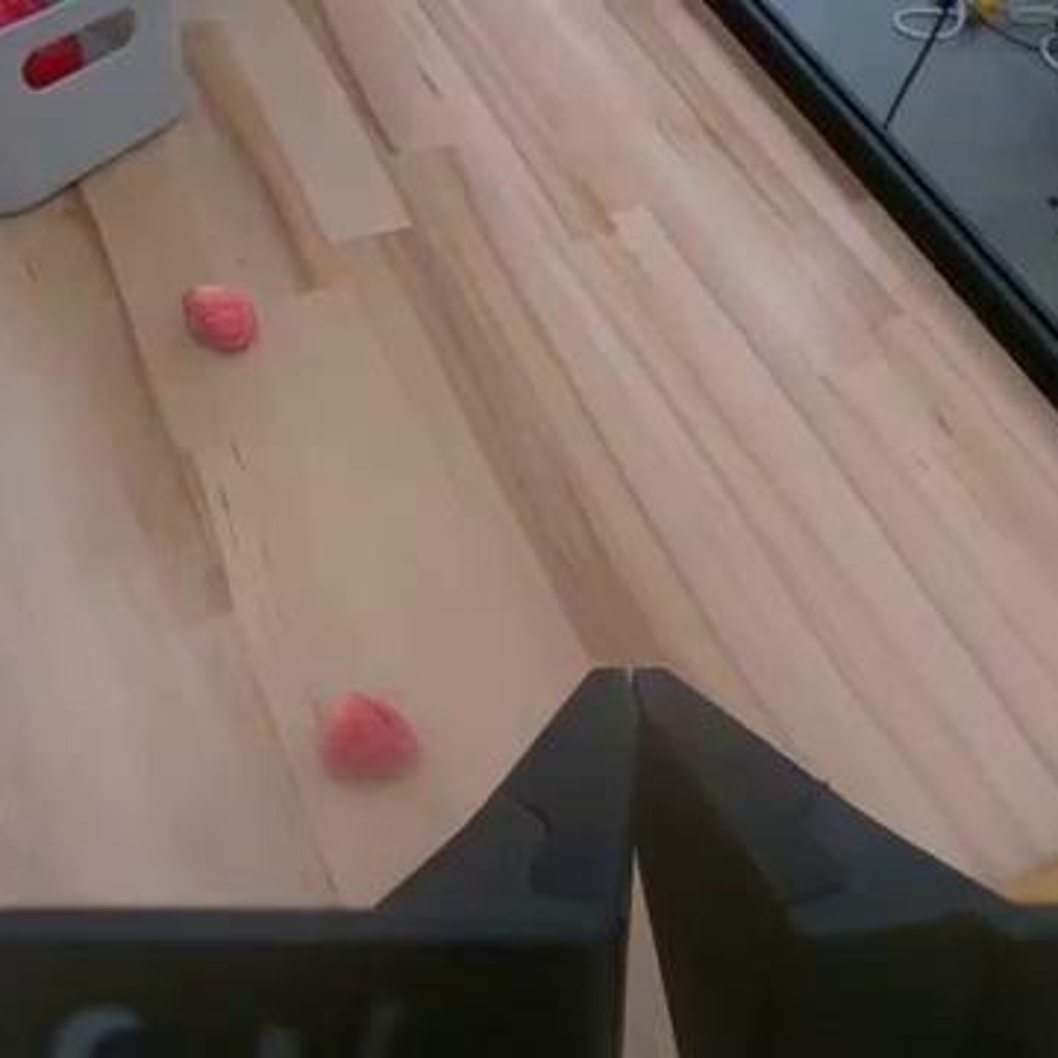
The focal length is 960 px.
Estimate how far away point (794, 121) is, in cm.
54.6
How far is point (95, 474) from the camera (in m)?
0.35
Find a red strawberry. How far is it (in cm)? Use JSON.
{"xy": [371, 747], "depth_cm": 30.5}
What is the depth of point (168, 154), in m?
0.45
